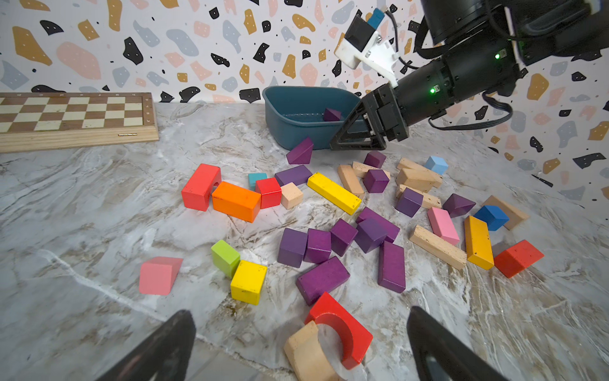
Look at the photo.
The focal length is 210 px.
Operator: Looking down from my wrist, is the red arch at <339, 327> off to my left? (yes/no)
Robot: No
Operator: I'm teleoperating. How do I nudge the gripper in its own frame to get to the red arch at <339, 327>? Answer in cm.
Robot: Right by 3.7cm, down by 11.3cm and forward by 7.1cm
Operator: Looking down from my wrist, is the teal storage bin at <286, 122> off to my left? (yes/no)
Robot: Yes
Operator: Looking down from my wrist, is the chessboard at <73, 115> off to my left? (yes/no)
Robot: Yes
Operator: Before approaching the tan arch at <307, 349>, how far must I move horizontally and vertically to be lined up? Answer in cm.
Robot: Right by 0.5cm and down by 10.7cm
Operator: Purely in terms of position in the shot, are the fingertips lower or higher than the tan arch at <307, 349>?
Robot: Higher
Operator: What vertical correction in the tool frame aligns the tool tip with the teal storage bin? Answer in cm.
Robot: Up by 2.9cm
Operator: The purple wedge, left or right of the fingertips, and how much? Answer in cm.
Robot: Right by 0.1cm
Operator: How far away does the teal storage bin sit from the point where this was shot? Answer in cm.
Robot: 36.7cm
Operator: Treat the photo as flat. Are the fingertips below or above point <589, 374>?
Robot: Above
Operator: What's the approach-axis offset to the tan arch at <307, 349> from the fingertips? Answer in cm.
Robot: 4.8cm
